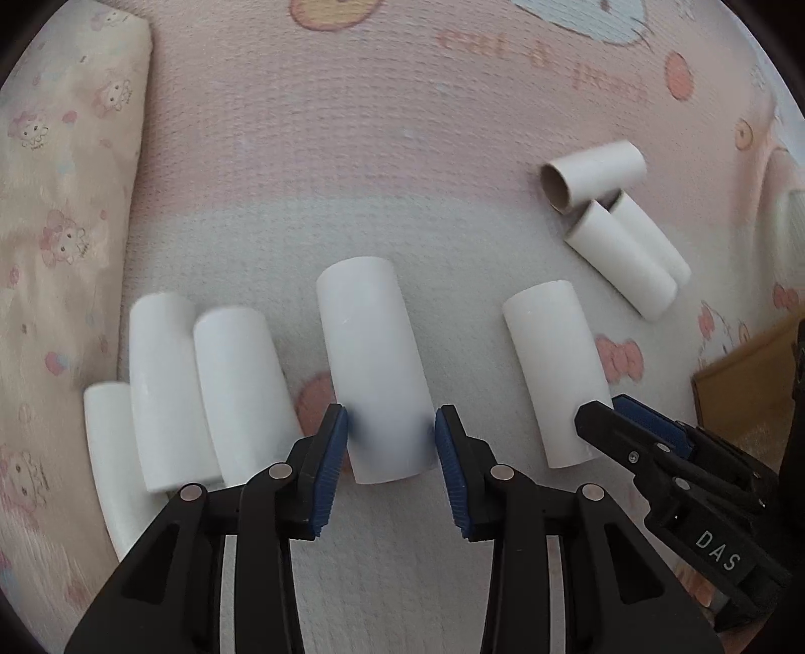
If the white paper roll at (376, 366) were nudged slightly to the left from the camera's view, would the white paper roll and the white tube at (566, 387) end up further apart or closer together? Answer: further apart
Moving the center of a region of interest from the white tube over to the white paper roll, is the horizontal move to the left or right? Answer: left
